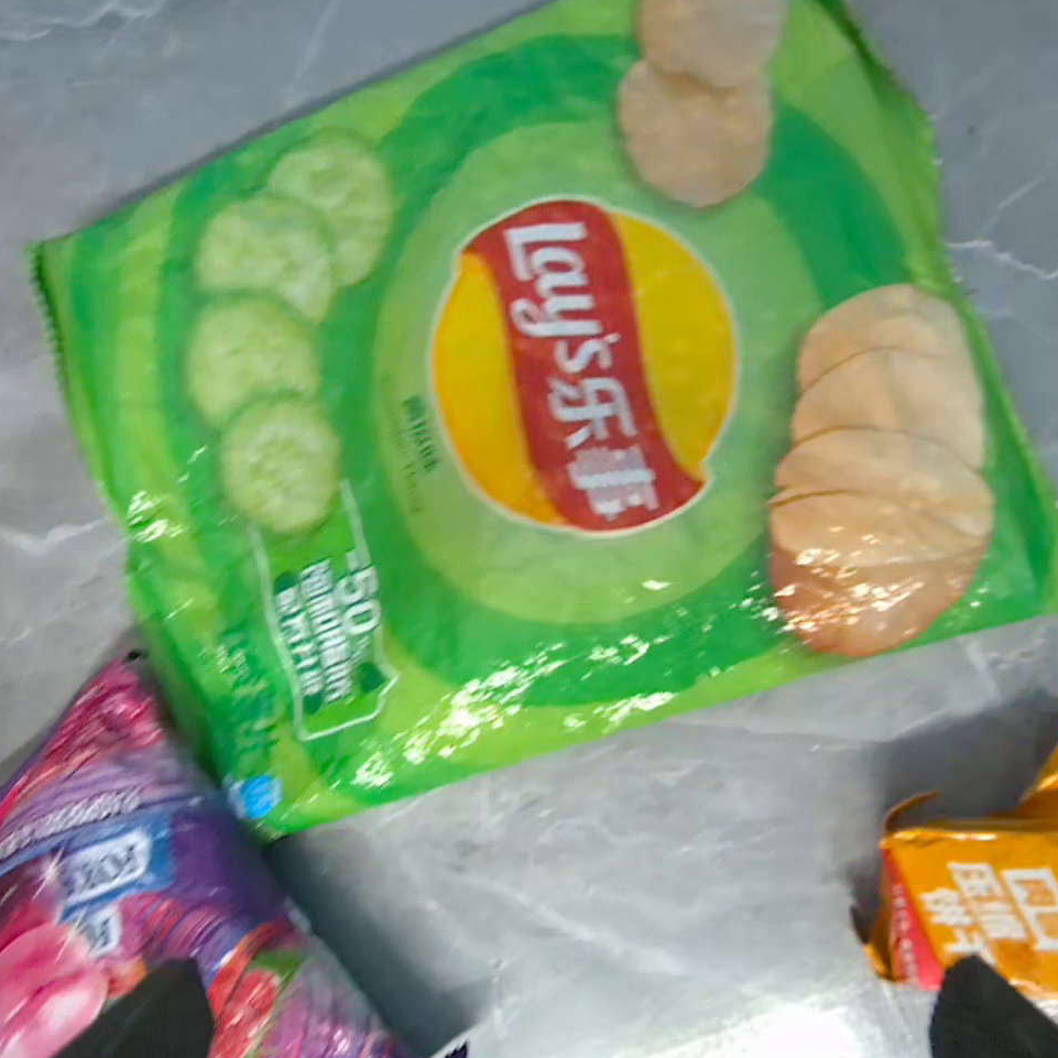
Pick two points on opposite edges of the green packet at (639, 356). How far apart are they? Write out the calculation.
Actual size ≈ 22.5 cm
Edges: (128, 532), (941, 253)
Size in the image = √((941 − 128)² + (532 − 253)²) = 860 px
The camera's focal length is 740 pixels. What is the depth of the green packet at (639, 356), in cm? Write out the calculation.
Depth = focal length × actual size ÷ size in the image = 740 × 22.5 ÷ 860 = 19.4 cm
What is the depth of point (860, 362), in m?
0.171
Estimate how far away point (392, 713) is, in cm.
19.2
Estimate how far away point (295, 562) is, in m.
0.209
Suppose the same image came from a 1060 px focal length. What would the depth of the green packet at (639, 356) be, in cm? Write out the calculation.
Depth = focal length × actual size ÷ size in the image = 1060 × 22.5 ÷ 860 = 27.7 cm
